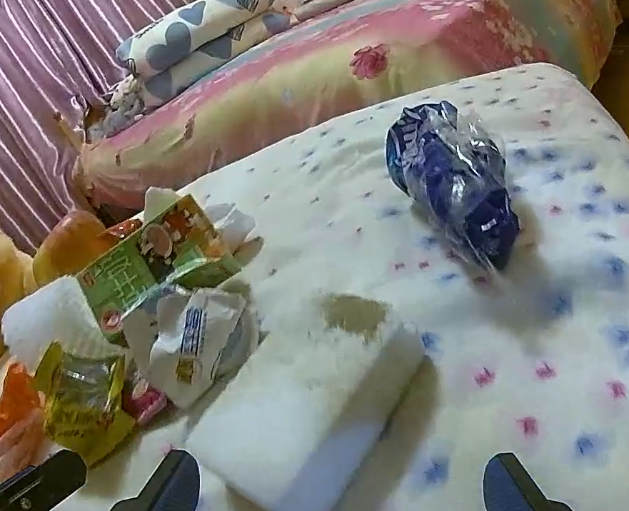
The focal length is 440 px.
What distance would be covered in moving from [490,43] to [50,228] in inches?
88.54

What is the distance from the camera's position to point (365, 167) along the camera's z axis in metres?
0.277

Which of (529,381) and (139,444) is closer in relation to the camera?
(529,381)

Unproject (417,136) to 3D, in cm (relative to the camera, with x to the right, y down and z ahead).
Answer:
(4.4, -5.4, 18.6)

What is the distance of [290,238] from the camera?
0.256 metres

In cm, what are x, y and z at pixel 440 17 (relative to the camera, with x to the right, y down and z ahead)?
(18.4, -37.7, 59.0)

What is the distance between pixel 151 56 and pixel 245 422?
1.702 m

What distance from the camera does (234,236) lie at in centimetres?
26.7

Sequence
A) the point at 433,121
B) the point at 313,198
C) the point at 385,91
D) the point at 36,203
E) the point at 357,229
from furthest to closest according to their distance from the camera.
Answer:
the point at 36,203 > the point at 385,91 > the point at 313,198 > the point at 357,229 > the point at 433,121

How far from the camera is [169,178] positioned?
1.140 m

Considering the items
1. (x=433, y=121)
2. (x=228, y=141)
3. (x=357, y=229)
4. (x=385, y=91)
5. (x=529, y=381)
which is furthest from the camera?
(x=228, y=141)

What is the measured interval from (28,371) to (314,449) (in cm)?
18.9

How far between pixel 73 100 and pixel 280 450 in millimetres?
2548

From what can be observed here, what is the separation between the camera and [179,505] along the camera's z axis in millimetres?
90

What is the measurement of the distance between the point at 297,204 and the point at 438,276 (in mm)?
136

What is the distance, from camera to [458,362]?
13.5 centimetres

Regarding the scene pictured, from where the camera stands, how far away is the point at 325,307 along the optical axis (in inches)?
5.65

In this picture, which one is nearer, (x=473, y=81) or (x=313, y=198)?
(x=313, y=198)

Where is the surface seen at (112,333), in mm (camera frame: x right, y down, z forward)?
(-103, 36, 205)

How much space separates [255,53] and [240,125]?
2.002 ft

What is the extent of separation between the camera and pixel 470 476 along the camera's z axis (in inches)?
4.07

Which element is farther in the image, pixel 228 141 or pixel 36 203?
pixel 36 203

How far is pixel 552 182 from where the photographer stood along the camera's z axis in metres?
0.181
